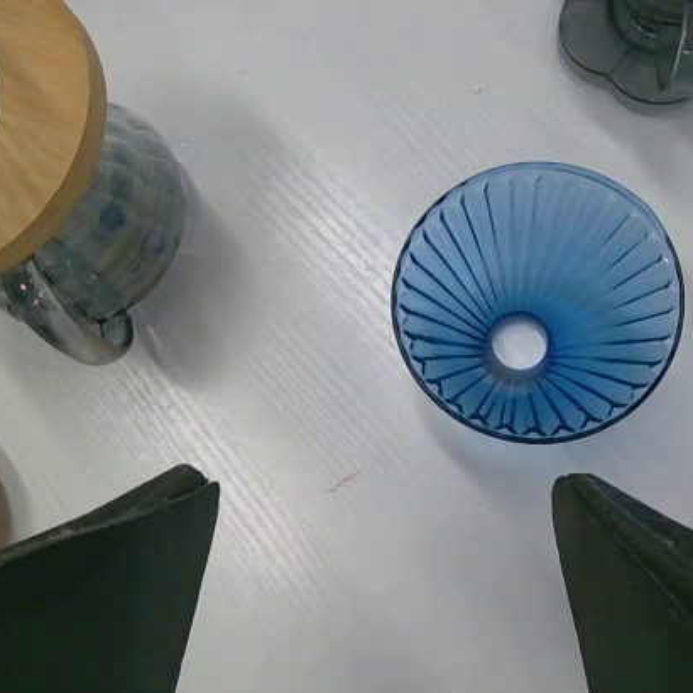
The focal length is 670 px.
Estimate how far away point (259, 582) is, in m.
0.294
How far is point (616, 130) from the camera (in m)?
0.300
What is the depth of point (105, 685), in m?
0.095
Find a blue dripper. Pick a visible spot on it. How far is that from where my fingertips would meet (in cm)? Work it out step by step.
Where the fingertips would meet: pixel (381, 483), depth ≈ 14.9 cm
Blue dripper: pixel (448, 305), depth ≈ 25.6 cm
Forward = object depth - fingertip depth = 25.6 - 14.9 = 10.7 cm
Right of the fingertips ≈ 2.4 cm
Down from the fingertips ≈ -5.5 cm
Distance = √(forward² + right² + down²) = √(10.7² + 2.4² + (-5.5)²) = 12.3 cm
